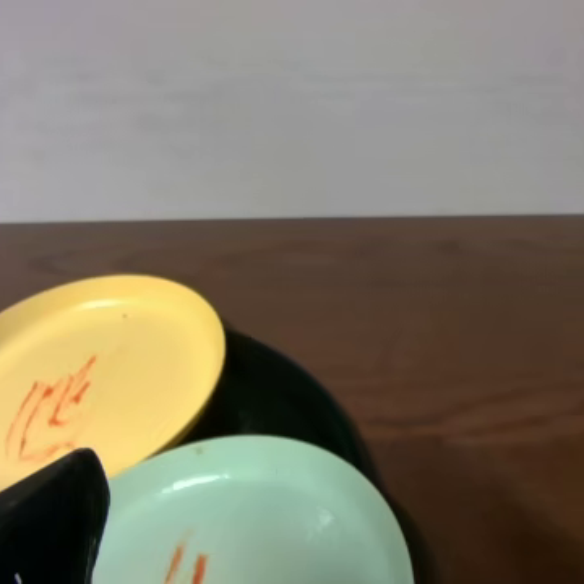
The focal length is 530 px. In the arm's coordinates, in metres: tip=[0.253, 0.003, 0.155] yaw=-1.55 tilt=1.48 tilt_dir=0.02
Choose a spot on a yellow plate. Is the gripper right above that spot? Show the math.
Yellow plate: at (86, 370)
Where the gripper would land: below the picture
Gap right in the picture ≈ -0.181 m
Gap up in the picture ≈ 0.213 m
Picture right, in the arm's axes = (cos(yaw), sin(yaw)) = (cos(-1.55), sin(-1.55)) = (0.021, -1.000)
Picture up, in the arm's axes = (-sin(yaw), cos(yaw)) = (1.000, 0.021)
Move = gap right × picture right + gap up × picture up = -0.181 × (0.021, -1.000) + 0.213 × (1.000, 0.021) = (0.209, 0.185) m
New position = tip + move = (0.253, 0.003) + (0.209, 0.185) = (0.462, 0.188) m
Distance to move = √(0.209² + 0.185²) = 0.279 m
Lined up (within 0.02 m)? 0.279 ≥ 0.02, so no
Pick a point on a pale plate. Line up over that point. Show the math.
Pale plate: at (242, 510)
Where the gripper would land: below the picture
Gap right in the picture ≈ -0.057 m
Gap up in the picture ≈ 0.108 m
Picture right, in the arm's axes = (cos(yaw), sin(yaw)) = (cos(-1.55), sin(-1.55)) = (0.021, -1.000)
Picture up, in the arm's axes = (-sin(yaw), cos(yaw)) = (1.000, 0.021)
Move = gap right × picture right + gap up × picture up = -0.057 × (0.021, -1.000) + 0.108 × (1.000, 0.021) = (0.107, 0.059) m
New position = tip + move = (0.253, 0.003) + (0.107, 0.059) = (0.360, 0.062) m
Distance to move = √(0.107² + 0.059²) = 0.122 m
Lined up to begin with (within 0.02 m)? 0.122 ≥ 0.02, so no
